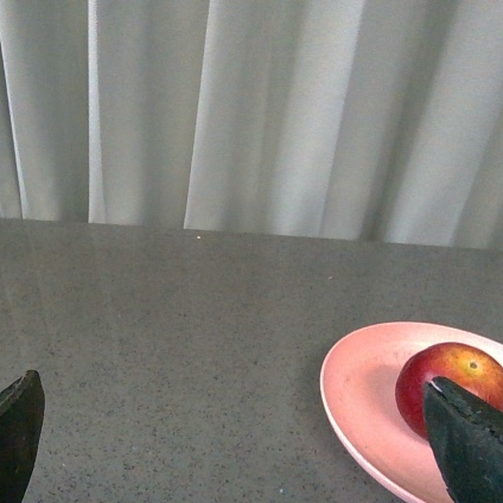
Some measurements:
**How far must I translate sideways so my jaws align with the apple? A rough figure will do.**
0.20 m right

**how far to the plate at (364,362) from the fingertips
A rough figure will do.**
0.40 m

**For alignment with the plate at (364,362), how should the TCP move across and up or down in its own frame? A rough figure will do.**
0.17 m right, 0.22 m down

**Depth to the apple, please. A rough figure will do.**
0.36 m

